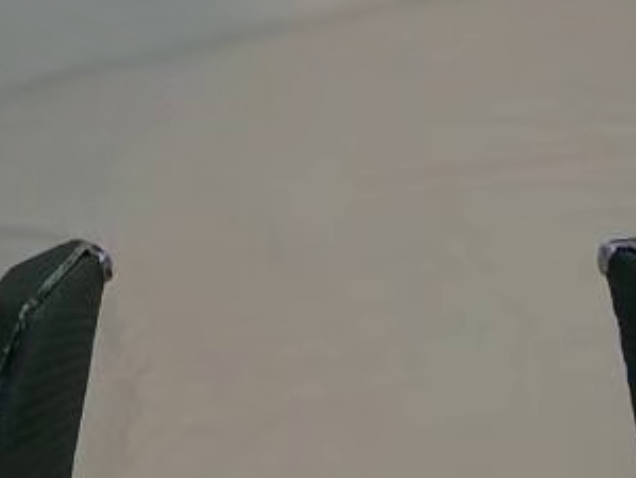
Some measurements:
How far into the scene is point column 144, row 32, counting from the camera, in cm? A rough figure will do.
87 centimeters

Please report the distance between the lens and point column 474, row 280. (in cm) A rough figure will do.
59 centimeters

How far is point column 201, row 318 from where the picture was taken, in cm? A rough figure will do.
59 centimeters

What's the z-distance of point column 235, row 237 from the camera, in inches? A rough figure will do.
26 inches

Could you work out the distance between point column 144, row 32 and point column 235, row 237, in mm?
322 millimeters

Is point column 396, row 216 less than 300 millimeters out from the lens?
No

